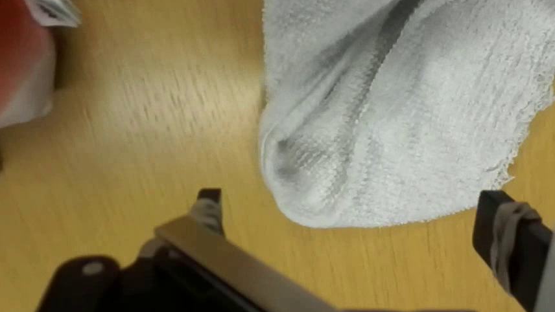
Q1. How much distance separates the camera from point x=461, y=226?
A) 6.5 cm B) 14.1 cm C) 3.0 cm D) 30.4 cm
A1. D

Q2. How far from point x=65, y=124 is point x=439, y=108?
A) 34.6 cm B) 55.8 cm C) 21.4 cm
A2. C

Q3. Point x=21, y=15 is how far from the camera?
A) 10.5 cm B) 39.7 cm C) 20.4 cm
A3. C

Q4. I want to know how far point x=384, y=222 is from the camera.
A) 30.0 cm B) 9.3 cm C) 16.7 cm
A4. A

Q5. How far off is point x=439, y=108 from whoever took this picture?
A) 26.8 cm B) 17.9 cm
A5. A

